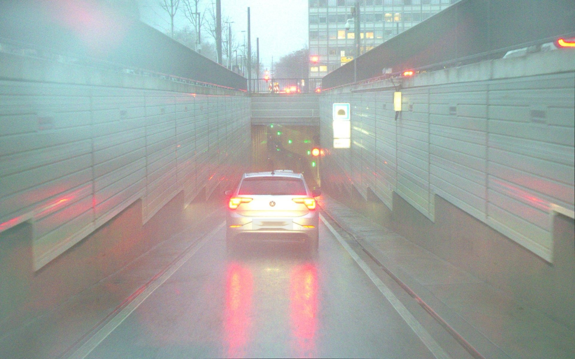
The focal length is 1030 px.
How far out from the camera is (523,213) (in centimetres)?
1106

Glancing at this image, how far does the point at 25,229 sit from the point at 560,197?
194 inches

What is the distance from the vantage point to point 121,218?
14.2m

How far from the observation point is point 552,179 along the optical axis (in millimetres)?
9856

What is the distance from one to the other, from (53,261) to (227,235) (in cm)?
765

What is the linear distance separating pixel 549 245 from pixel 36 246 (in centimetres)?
491

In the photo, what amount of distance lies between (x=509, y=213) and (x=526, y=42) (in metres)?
1.99

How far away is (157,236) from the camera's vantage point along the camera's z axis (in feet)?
58.6

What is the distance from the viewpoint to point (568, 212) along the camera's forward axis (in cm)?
942

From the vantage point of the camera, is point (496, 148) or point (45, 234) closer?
point (45, 234)

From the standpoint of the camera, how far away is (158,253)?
16.9 m

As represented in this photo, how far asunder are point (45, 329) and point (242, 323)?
8627mm

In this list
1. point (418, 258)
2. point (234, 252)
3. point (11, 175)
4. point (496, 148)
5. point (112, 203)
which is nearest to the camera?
point (11, 175)

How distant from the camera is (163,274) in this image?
1373 cm

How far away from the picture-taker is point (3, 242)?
27.4 feet

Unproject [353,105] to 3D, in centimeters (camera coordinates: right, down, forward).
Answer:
(246, -253, 3716)

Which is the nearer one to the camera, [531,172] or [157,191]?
[531,172]

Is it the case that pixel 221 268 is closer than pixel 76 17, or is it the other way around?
pixel 76 17

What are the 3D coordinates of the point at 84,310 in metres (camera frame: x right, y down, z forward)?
(-1.97, 1.32, 10.06)

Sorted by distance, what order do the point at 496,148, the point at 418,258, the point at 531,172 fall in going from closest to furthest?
the point at 531,172
the point at 496,148
the point at 418,258

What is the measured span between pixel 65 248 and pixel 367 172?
27.3 metres

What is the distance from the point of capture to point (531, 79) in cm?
1067

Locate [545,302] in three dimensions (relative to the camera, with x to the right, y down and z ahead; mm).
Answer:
(2583, 1258, 10211)
